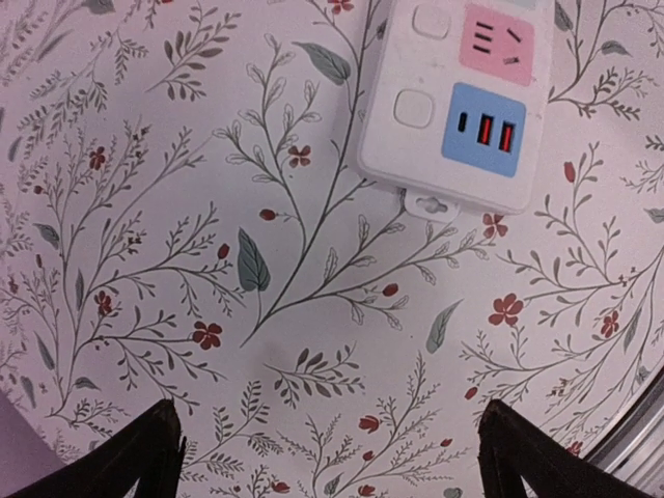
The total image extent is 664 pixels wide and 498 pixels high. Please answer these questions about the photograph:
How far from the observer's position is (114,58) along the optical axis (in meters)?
0.17

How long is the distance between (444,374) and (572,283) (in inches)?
3.44

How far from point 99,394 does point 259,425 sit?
12.4 cm

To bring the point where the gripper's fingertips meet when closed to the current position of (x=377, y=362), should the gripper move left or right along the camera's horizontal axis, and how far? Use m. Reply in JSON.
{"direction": "right", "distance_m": 0.025}

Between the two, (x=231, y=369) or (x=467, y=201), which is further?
(x=231, y=369)

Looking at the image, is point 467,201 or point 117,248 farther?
point 117,248

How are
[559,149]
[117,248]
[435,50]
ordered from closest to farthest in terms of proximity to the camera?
[435,50]
[559,149]
[117,248]

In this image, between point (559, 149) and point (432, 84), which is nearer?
point (432, 84)

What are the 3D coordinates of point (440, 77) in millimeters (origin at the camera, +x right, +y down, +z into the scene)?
(46, -68, 130)

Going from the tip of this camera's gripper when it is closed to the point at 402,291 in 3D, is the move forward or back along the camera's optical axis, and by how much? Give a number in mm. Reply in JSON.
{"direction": "forward", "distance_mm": 80}

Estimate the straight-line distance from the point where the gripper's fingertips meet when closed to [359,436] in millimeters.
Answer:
111

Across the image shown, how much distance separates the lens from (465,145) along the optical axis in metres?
0.13

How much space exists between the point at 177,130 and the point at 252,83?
0.05 m

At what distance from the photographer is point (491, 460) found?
8.3 cm

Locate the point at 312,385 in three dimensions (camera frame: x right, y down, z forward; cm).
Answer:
(-0.9, 7.8, 18.3)

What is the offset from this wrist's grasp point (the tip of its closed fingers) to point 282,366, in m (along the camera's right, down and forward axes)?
(-0.026, 0.014, 0.091)

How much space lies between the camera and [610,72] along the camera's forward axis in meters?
0.15

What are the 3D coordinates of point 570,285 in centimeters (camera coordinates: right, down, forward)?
(13.3, 2.3, 16.4)

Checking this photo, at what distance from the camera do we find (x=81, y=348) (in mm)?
198

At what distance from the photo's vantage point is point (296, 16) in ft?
0.53

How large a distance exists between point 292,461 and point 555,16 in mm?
311

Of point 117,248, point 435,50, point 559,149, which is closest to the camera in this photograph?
point 435,50

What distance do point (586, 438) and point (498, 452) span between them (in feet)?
0.58

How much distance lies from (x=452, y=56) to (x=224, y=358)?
0.19 m

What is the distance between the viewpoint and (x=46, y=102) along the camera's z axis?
0.591 ft

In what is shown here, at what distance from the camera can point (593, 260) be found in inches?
6.32

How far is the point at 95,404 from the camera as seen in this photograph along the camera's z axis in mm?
203
